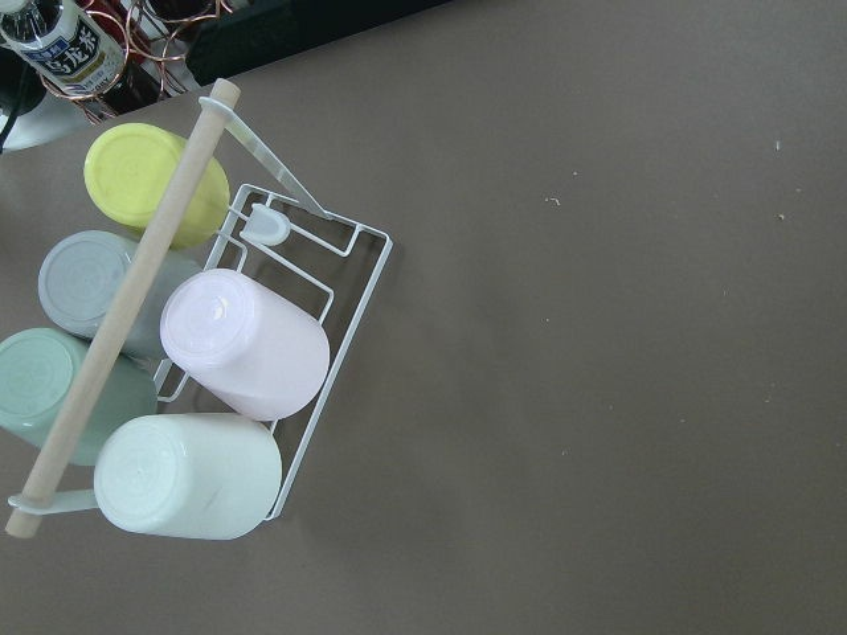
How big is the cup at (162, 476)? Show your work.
True size ≈ 10.1 cm
Edges: (94, 476), (281, 476)
Size in pixels = 281 − 94 = 187 px
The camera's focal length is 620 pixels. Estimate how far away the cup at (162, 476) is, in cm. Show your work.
Depth = focal length × true size / size in pixels = 620 × 10.1 / 187 = 33.5 cm
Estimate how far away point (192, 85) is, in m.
0.591
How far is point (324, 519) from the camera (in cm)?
45.0
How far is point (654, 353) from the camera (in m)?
0.437
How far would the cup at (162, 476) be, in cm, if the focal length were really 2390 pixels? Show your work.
Depth = focal length × true size / size in pixels = 2390 × 10.1 / 187 = 129.1 cm
